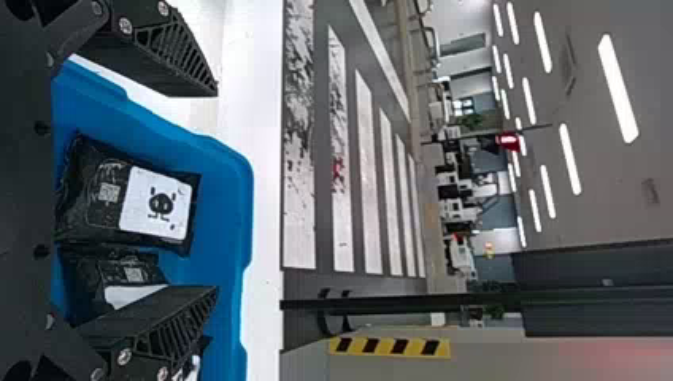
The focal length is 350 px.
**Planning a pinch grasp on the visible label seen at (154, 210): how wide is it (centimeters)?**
6.2 centimeters

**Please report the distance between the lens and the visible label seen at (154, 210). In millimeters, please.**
310 millimeters

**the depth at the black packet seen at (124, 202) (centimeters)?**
28.6 centimeters

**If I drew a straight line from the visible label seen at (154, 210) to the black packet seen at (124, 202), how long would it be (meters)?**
0.028 meters

